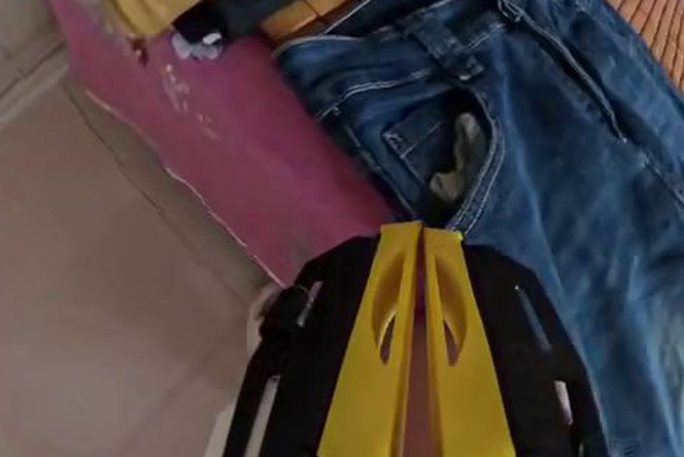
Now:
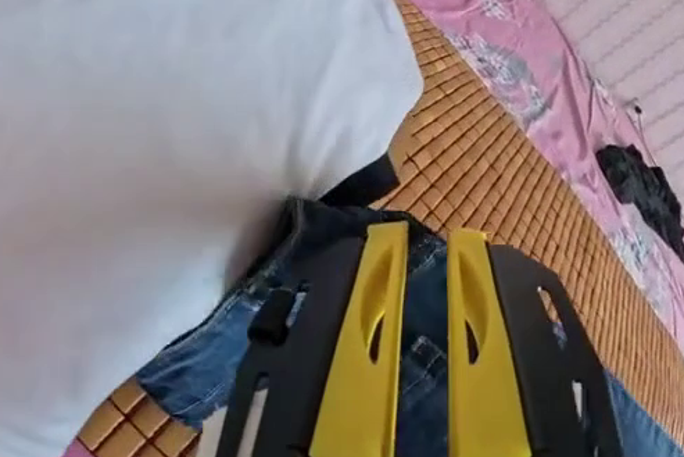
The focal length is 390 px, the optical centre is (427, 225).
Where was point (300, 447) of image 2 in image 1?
on the gripper
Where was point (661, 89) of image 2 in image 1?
out of view
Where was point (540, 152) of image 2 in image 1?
out of view
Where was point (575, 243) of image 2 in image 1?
out of view
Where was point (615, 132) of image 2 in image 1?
out of view
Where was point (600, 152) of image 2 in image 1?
out of view
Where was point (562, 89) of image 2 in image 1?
out of view
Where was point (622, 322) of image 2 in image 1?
out of view
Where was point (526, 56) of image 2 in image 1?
out of view
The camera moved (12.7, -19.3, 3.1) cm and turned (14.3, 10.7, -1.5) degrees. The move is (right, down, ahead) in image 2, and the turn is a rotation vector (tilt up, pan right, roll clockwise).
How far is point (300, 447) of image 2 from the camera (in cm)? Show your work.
Same point in image 1: it moves with the camera, so can't triangulate
Estimated depth ≈ 6.1 cm
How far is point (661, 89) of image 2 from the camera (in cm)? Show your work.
Same point in image 1: out of view, so can't triangulate
Estimated depth ≈ 155.3 cm
